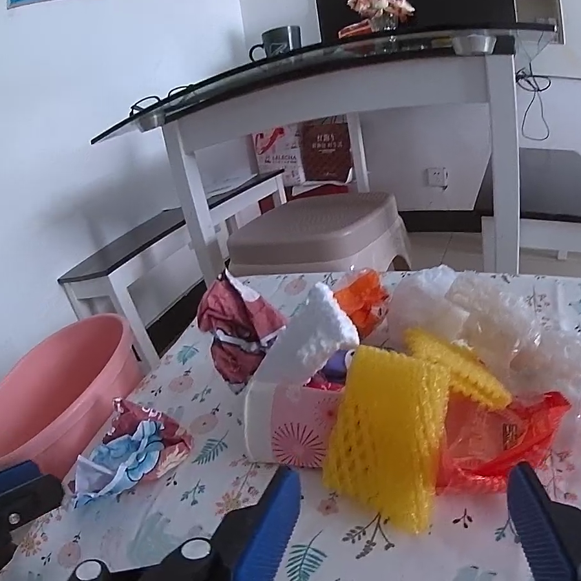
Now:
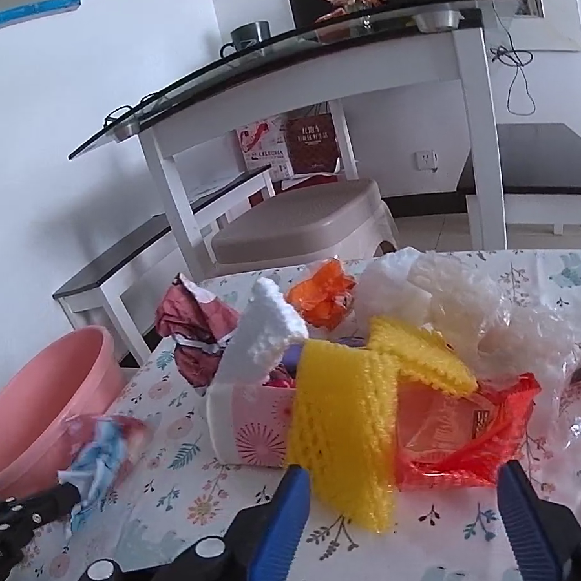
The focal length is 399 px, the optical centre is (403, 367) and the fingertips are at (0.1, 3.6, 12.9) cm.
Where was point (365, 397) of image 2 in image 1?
[419, 403]
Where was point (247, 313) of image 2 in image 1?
[300, 315]
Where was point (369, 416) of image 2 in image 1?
[422, 422]
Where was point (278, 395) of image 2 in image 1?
[321, 397]
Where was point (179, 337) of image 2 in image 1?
[219, 333]
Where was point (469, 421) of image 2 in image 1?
[499, 433]
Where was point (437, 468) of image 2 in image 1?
[478, 473]
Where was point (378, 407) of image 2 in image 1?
[431, 414]
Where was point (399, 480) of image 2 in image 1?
[440, 484]
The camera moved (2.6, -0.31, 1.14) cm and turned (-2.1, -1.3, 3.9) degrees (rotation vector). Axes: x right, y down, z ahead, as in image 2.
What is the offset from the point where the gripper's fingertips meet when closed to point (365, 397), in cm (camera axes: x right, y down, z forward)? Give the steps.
Same point in image 1: (419, 403)
Lens distortion: small
With the camera's turn undone = (419, 403) rotated by (2.1, 1.3, -3.9) degrees = (430, 387)
Parallax in x = 430 - 365 = 65 px
Pixels from centre = 430 - 403 = 27 px
Depth = (focal length * move right - pixels from centre * move ahead) / parallax = (399 * 2.6 - 27 * 1.14) / 65 = (1037.4 - 30.78) / 65 = 1006.62 / 65 = 15.5 cm
Right of the camera = (x - centre x) * depth / focal length = (365 - 403) * 15.5 / 399 = -1.5 cm
Down from the camera = (y - centre y) * depth / focal length = (397 - 367) * 15.5 / 399 = 1.2 cm
From the fingertips = (right, down, depth) - fingertips = (-1.5, 1.2, 15.5) - (0.1, 3.6, 12.9) = (-1.6, -2.4, 2.6) cm
Is that point where the fingertips would close? no
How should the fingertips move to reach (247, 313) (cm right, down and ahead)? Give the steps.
Same point in image 1: (300, 315)
Lens distortion: too large to triangulate
Depth by eye ≈ 18.1 cm
Right of the camera ≈ -7.5 cm
Down from the camera ≈ -2.6 cm
From the fingertips = (right, down, depth) - fingertips = (-7.5, -2.6, 18.1) - (0.1, 3.6, 12.9) = (-7.6, -6.2, 5.2) cm
Is that point where the fingertips would close? no
